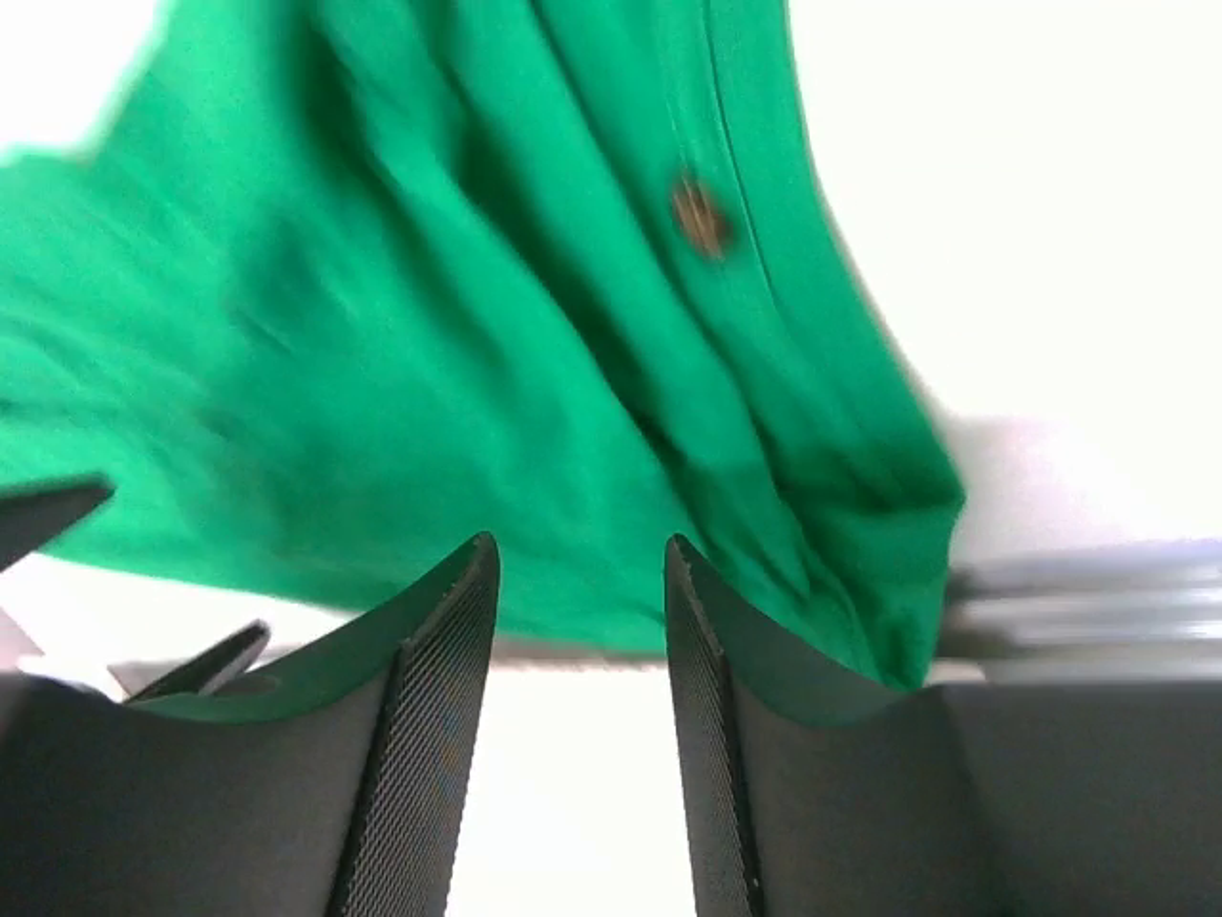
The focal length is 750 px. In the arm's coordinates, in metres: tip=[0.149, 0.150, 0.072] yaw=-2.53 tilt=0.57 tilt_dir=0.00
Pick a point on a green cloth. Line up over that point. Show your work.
Green cloth: pixel (367, 300)
Where the gripper would land: (688, 431)
Offset right in the image ≈ -0.097 m
Offset up in the image ≈ 0.019 m
Image right, in the arm's axes = (cos(yaw), sin(yaw)) = (cos(-2.53), sin(-2.53)) = (-0.819, -0.574)
Image up, in the arm's axes = (-sin(yaw), cos(yaw)) = (0.574, -0.819)
Move = offset right × image right + offset up × image up = -0.097 × (-0.819, -0.574) + 0.019 × (0.574, -0.819) = (0.090, 0.040) m
New position = tip + move = (0.149, 0.150) + (0.090, 0.040) = (0.239, 0.190) m
Length of the move = √(0.090² + 0.040²) = 0.098 m
Lined up already (within 0.02 m)? 0.098 ≥ 0.02, so no
